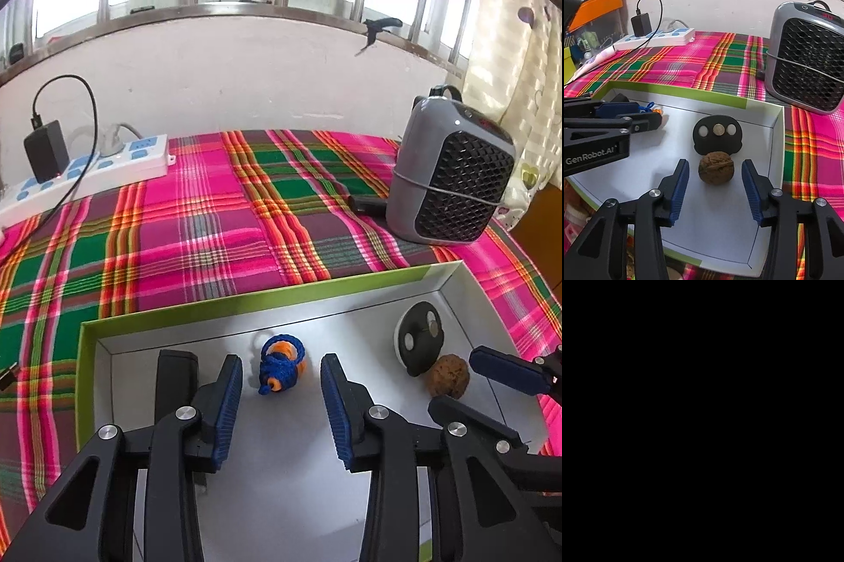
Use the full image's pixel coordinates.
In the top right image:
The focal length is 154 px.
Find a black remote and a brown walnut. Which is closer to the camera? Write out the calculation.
Black remote: at (717, 136), depth ≈ 13.6 cm
Brown walnut: at (716, 168), depth ≈ 11.6 cm
Compare the depths: 11.6 < 13.6
Closer: brown walnut
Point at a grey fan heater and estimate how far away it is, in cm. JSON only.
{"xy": [814, 62], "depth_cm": 12.9}
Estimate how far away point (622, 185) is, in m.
0.12
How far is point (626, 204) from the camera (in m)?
0.07
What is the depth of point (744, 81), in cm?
21.7
